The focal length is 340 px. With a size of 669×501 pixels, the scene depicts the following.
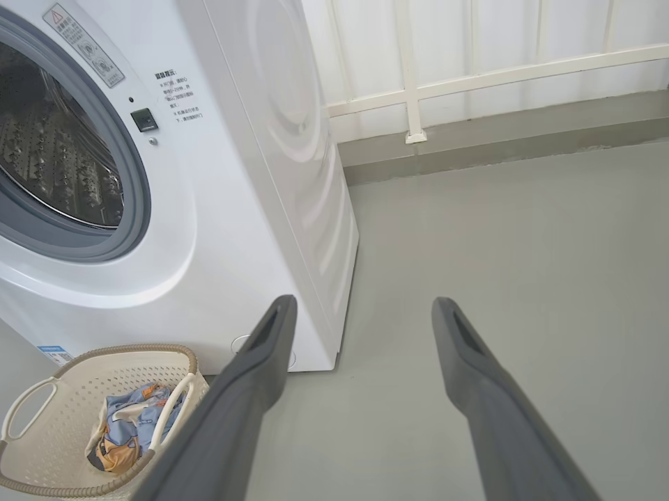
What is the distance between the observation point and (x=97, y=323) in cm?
59.3

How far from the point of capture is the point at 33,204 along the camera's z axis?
0.553 meters

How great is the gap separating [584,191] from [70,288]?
3.629ft

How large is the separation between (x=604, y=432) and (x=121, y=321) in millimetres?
724

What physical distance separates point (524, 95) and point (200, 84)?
1172mm

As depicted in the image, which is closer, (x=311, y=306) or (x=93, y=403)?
(x=311, y=306)

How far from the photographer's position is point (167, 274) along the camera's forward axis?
51.0 centimetres

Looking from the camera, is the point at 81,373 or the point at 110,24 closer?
the point at 110,24

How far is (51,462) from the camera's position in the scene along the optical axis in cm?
54.8

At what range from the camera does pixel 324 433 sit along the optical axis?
20.65 inches

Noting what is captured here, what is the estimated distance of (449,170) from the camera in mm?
1105

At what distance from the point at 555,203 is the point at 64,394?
1090mm

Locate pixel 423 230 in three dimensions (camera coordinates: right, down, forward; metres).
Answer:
(0.228, -0.050, 0.871)

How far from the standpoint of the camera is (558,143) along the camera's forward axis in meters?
0.989

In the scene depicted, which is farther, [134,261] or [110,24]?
[134,261]

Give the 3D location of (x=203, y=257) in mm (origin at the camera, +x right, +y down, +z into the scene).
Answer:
(-169, 10, 460)

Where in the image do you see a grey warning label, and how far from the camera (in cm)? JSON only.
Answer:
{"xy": [79, 44], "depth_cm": 33.2}

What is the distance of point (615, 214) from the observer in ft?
2.390
